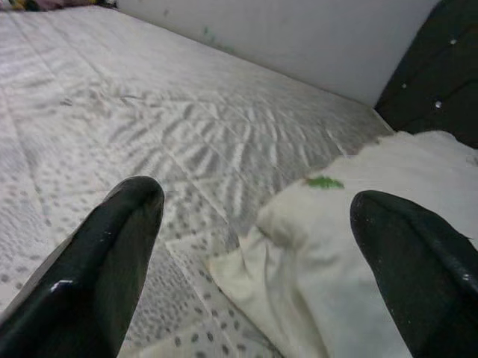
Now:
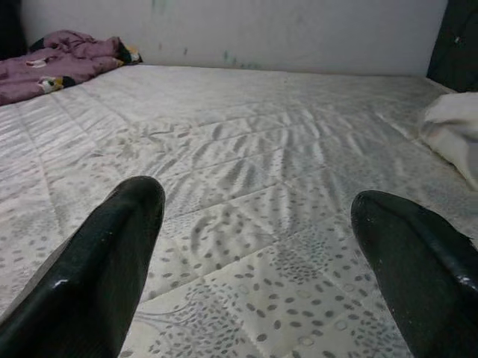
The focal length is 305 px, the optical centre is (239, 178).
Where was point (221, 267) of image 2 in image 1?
[180, 237]
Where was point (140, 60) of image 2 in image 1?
[115, 5]
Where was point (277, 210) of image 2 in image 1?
[231, 198]
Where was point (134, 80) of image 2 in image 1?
[107, 27]
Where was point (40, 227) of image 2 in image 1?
[9, 166]
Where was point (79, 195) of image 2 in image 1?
[49, 142]
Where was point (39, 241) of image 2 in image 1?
[9, 180]
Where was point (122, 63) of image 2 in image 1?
[94, 2]
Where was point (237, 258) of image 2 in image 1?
[194, 232]
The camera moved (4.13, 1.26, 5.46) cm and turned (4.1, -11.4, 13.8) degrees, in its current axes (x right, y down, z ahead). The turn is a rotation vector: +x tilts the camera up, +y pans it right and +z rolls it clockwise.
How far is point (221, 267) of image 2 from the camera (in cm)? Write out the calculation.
Match in image 1: (180, 237)
Lens distortion: small
Corrected for the turn = (180, 237) rotated by (-4.1, 11.4, -13.8) degrees = (259, 264)
Disparity in x = 259 - 221 = 38 px
Pixels from centre = 259 - 239 = 20 px
Depth = (focal length * move right - pixels from centre * move ahead) / disparity = (305 * 4.13 - 20 * 5.46) / 38 = (1259.65 - 109.2) / 38 = 1150.45 / 38 = 30.3 cm
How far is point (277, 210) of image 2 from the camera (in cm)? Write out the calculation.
Match in image 1: (231, 198)
Lens distortion: small
Corrected for the turn = (231, 198) rotated by (-4.1, 11.4, -13.8) degrees = (300, 214)
Disparity in x = 300 - 277 = 23 px
Pixels from centre = 300 - 239 = 61 px
Depth = (focal length * move right - pixels from centre * move ahead) / disparity = (305 * 4.13 - 61 * 5.46) / 23 = (1259.65 - 333.06) / 23 = 926.59 / 23 = 40.3 cm
